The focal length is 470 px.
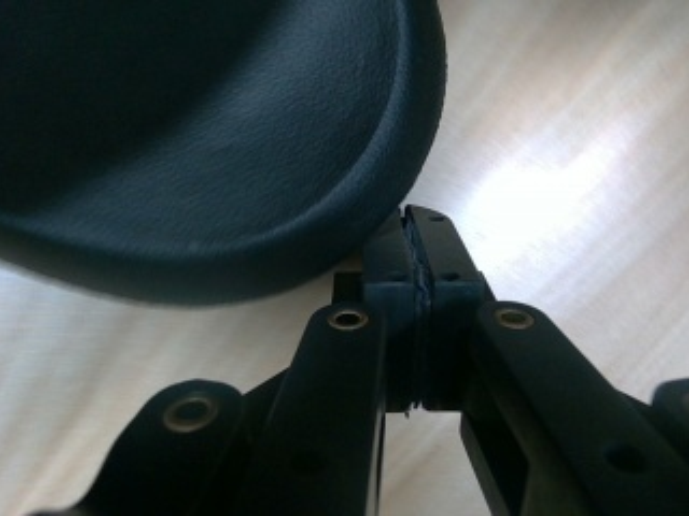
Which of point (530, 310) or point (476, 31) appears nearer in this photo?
point (530, 310)

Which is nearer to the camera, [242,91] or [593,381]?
[593,381]

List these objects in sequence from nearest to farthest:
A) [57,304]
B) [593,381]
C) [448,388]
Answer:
1. [593,381]
2. [448,388]
3. [57,304]

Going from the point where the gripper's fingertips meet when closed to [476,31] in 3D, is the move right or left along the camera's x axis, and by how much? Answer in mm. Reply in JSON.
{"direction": "right", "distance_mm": 21}

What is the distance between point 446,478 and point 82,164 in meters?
0.11

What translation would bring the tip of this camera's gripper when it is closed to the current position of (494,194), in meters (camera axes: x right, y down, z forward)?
(0.026, -0.011, 0.007)

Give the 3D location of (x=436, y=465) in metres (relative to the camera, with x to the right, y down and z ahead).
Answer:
(0.024, 0.053, 0.118)

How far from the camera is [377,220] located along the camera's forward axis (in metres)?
0.09

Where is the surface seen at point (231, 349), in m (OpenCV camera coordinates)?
(-0.027, 0.022, 0.113)

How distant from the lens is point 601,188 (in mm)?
115

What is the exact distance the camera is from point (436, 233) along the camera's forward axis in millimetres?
91

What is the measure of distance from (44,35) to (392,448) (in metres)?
0.12

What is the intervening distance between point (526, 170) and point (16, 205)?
109mm

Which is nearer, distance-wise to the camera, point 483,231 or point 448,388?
point 448,388

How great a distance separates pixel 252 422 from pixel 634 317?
10.5cm

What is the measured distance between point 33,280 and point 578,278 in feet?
0.43

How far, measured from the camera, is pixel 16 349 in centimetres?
11.1

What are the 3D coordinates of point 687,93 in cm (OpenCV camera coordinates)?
(8.9, -4.3, 11.5)

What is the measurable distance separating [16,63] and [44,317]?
5.4cm

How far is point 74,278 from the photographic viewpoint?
101 millimetres

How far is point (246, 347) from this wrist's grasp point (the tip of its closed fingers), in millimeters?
43

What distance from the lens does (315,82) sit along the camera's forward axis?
0.09 m

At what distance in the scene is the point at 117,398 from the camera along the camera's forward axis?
113mm

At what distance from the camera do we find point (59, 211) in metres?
0.09

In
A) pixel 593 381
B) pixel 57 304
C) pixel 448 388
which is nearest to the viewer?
pixel 593 381

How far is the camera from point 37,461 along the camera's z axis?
11.3cm

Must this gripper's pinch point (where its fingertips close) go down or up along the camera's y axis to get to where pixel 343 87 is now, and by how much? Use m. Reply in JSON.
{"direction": "up", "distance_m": 0.028}
